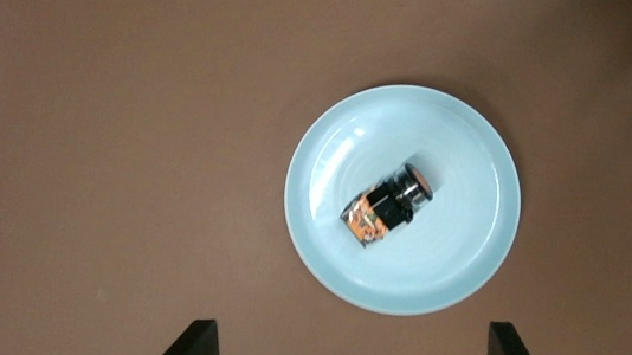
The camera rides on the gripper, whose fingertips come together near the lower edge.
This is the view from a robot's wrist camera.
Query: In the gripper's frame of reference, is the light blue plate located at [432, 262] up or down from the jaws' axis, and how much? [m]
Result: down: 0.031
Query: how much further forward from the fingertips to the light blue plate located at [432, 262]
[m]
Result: 0.217
